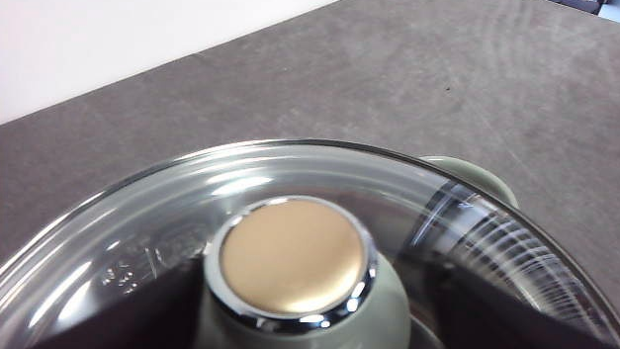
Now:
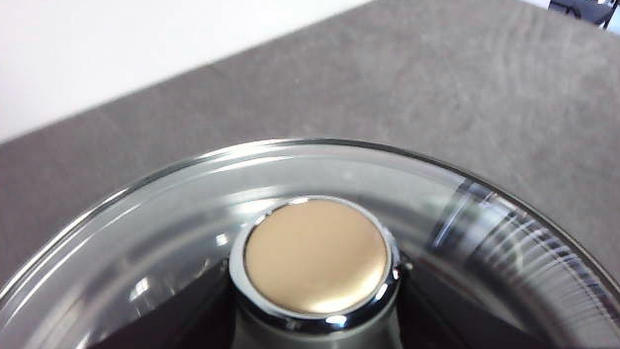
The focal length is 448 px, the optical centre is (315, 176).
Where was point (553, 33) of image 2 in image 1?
[542, 19]
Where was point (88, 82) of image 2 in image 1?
[70, 70]
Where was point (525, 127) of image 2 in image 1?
[517, 106]
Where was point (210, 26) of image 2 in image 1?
[195, 14]
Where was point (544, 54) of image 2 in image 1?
[533, 39]
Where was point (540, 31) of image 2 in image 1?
[529, 17]
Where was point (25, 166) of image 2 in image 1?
[4, 154]
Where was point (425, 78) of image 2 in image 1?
[415, 63]
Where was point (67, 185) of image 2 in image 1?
[47, 171]
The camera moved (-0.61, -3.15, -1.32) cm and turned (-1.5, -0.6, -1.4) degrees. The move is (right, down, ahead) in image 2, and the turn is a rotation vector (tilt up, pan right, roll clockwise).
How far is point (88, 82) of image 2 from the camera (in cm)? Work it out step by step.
Match in image 1: (70, 70)
Lens distortion: small
Without the rotation = (70, 70) rotated by (1.5, 0.6, 1.4) degrees = (77, 52)
Parallax in y = 52 - 82 = -30 px
Pixels from centre = 52 - 176 = -124 px
Depth = (focal length × move down - pixels from centre × move ahead) / parallax = (448 × (-3.15) - (-124) × (-1.32)) / (-30) = (-1411.2 - 163.68) / (-30) = -1574.88 / (-30) = 52.5 cm
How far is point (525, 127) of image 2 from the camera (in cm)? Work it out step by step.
Match in image 1: (517, 106)
Lens distortion: small
Without the rotation = (517, 106) rotated by (1.5, 0.6, 1.4) degrees = (525, 99)
Parallax in y = 99 - 127 = -28 px
Pixels from centre = 99 - 176 = -77 px
Depth = (focal length × move down - pixels from centre × move ahead) / parallax = (448 × (-3.15) - (-77) × (-1.32)) / (-28) = (-1411.2 - 101.64) / (-28) = -1512.84 / (-28) = 54.0 cm
